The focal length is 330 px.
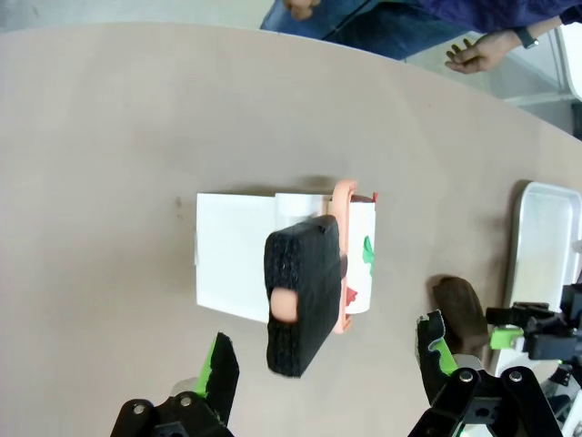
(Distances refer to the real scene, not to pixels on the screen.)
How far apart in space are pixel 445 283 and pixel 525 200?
235mm

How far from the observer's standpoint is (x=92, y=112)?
238mm

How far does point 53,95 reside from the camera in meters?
0.221

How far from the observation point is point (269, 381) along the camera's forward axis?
1.094 ft

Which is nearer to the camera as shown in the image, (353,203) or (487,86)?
(353,203)

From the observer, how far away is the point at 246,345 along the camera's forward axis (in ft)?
1.043

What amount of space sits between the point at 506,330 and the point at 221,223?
356 mm

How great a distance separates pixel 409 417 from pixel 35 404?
1.684ft

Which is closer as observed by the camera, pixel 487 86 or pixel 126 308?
pixel 126 308

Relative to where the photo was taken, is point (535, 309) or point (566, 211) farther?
point (566, 211)

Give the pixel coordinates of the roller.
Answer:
(305,291)

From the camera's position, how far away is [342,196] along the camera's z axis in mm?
247

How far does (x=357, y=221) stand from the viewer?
0.882 ft

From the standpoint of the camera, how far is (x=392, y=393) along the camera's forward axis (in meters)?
0.403

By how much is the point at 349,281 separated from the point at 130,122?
0.764 feet

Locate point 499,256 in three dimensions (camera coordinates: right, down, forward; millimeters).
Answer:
(328, 52, 444)

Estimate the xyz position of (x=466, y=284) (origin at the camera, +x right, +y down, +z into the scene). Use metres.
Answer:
(0.229, 0.080, 0.382)

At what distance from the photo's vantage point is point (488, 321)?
1.214ft
